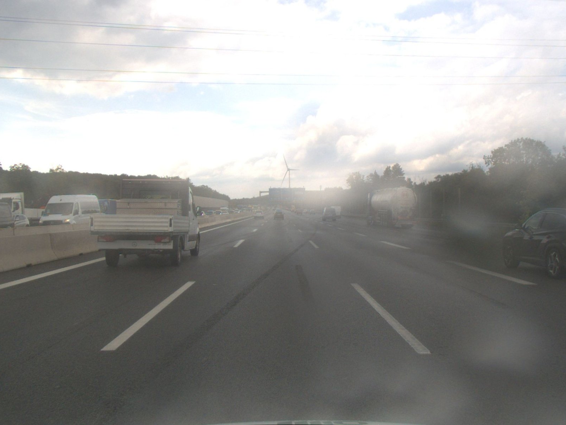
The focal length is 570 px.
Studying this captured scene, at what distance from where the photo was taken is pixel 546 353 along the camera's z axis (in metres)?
6.27

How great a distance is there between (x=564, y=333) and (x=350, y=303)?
11.2 ft

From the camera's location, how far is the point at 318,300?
10.00 m

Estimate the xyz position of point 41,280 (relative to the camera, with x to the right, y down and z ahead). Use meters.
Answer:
(-5.23, 1.41, 12.47)

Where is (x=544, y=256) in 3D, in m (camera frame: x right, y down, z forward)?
(6.51, 1.04, 14.14)

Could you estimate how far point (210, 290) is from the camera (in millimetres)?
11118

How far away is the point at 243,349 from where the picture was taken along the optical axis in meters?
6.36

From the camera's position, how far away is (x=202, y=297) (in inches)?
405

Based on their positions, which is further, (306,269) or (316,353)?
(306,269)

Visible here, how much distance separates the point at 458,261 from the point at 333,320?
10891 mm

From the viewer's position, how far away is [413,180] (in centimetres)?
5282

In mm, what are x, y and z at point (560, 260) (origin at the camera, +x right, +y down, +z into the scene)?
(6642, 1103, 13585)

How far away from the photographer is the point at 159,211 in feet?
48.1

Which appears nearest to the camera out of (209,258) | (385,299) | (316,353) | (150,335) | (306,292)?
(316,353)

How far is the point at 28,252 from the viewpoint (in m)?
15.6

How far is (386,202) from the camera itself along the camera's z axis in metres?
56.6

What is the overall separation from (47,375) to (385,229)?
4654cm

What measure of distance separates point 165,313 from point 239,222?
6768 cm

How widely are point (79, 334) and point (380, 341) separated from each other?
12.3ft

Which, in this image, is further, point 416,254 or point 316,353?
point 416,254

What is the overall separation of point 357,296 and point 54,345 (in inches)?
222

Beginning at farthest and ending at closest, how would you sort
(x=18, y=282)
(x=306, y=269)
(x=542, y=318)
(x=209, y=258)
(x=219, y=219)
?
(x=219, y=219), (x=209, y=258), (x=306, y=269), (x=18, y=282), (x=542, y=318)

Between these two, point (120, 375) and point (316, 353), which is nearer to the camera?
point (120, 375)
